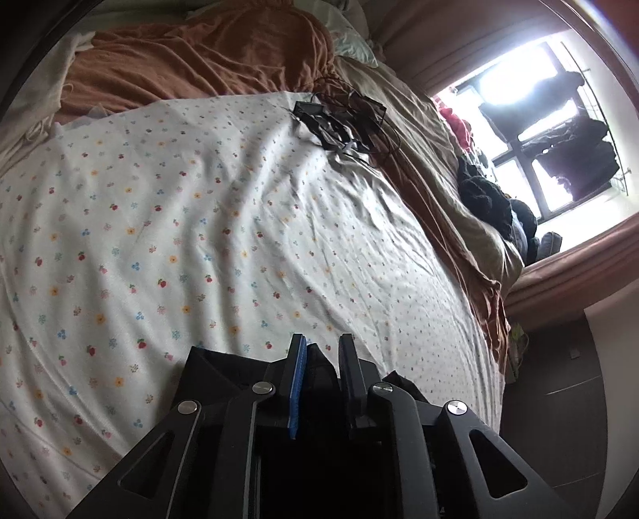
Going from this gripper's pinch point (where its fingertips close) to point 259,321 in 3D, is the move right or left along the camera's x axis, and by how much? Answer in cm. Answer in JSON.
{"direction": "left", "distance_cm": 5.6}

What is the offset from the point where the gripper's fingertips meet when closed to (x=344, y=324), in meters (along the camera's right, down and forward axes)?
(0.028, 0.022, 0.161)

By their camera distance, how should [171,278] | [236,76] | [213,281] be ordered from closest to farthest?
[171,278] → [213,281] → [236,76]

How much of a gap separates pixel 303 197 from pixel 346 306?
0.528ft

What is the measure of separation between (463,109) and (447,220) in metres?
1.54

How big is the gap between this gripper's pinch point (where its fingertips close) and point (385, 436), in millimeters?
77

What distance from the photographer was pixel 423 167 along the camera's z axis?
0.65m

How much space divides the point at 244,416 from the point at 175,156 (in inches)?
10.19

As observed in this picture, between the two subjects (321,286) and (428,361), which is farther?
(428,361)

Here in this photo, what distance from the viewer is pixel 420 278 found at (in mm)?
484

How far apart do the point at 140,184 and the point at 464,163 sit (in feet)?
4.42

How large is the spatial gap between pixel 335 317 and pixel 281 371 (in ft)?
0.67

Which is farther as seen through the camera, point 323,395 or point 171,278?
point 171,278

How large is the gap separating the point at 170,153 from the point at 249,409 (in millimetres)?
259

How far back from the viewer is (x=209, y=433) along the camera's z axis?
56 millimetres

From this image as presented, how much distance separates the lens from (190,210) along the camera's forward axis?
203 mm

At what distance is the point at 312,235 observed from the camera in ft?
1.03

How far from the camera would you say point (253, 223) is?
0.25 m

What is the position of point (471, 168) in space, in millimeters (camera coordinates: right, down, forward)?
(804, -580, 1038)

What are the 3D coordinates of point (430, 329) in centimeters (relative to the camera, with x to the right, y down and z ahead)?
(21.7, 10.5, 44.5)

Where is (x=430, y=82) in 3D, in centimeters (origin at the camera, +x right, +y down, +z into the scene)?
(56.1, -99.6, 86.3)

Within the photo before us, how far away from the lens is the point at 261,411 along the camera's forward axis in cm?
6.6

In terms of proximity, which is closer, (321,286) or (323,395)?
(323,395)

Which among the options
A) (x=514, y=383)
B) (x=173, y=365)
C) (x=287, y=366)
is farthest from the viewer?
(x=514, y=383)

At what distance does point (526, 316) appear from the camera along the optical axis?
1.27m

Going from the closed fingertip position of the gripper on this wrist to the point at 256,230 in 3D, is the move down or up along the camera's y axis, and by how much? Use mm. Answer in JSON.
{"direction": "up", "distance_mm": 84}

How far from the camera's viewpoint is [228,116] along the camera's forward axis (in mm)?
282
